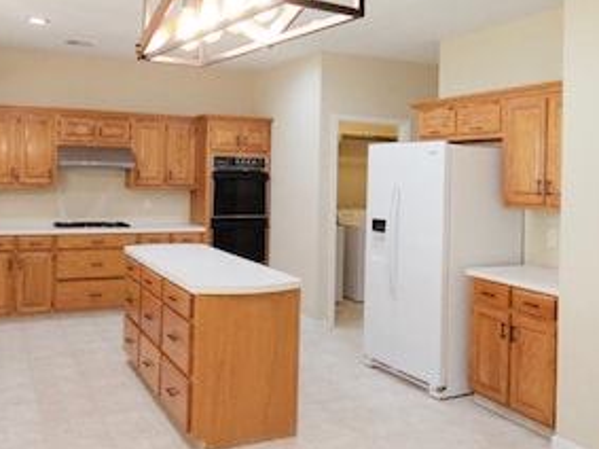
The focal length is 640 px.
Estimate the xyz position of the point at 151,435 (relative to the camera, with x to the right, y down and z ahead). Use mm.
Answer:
(-847, 1187, 3792)

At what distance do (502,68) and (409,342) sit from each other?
87.4 inches

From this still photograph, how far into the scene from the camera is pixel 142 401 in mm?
4303

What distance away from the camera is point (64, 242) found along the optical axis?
6427mm

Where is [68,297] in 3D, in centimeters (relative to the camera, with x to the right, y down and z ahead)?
(-232, 71, 652)

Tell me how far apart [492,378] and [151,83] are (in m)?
4.94

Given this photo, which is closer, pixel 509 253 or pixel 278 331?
pixel 278 331

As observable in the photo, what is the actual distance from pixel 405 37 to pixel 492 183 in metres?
1.67

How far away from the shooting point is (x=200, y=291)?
3.43 m

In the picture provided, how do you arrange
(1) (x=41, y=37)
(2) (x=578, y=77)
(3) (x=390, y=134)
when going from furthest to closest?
(3) (x=390, y=134)
(1) (x=41, y=37)
(2) (x=578, y=77)

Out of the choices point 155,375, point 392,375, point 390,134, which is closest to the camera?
point 155,375

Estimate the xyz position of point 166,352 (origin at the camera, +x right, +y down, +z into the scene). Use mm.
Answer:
(-807, 760, 3963)

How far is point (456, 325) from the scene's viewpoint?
14.9 ft

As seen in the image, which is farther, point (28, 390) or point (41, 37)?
point (41, 37)

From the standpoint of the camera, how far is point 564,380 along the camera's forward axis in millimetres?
3647

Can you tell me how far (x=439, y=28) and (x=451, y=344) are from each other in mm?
2494

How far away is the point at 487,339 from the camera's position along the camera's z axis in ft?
14.1

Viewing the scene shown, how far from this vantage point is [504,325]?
163 inches

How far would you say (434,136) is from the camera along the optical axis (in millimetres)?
4956

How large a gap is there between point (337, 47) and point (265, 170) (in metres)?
1.79

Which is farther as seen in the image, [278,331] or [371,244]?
[371,244]

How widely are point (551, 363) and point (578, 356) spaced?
278 millimetres

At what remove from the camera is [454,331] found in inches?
178
